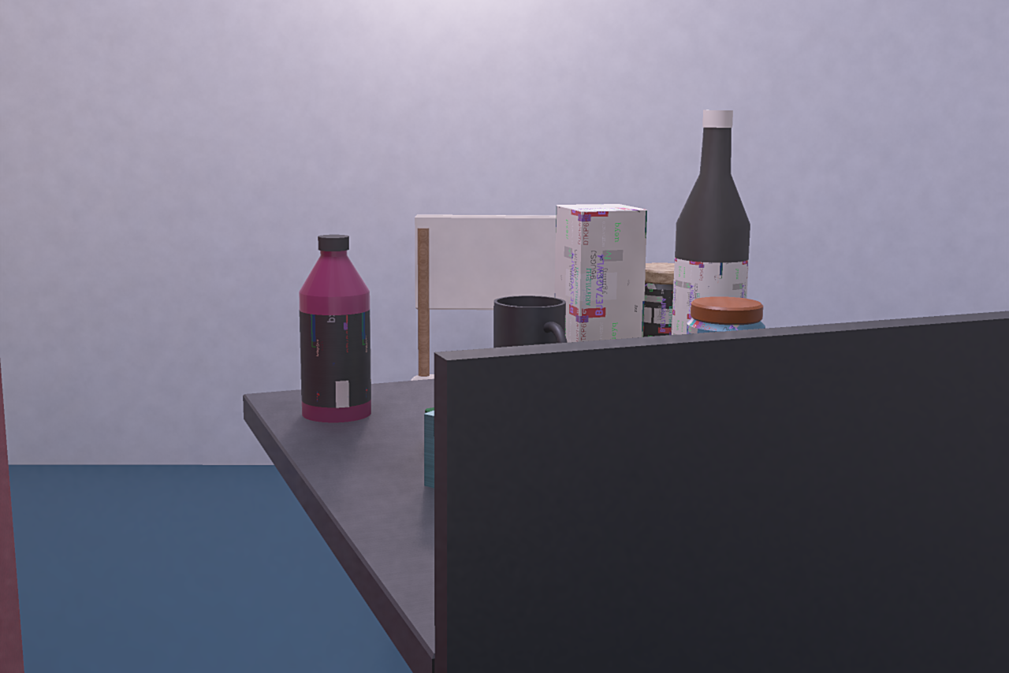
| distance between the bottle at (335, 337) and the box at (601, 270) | 1.0 feet |
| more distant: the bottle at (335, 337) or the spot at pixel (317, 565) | the spot at pixel (317, 565) |
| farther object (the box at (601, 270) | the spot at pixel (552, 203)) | the spot at pixel (552, 203) |
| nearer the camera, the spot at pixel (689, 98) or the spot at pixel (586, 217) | the spot at pixel (586, 217) |
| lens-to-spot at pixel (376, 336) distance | 11.6 feet |
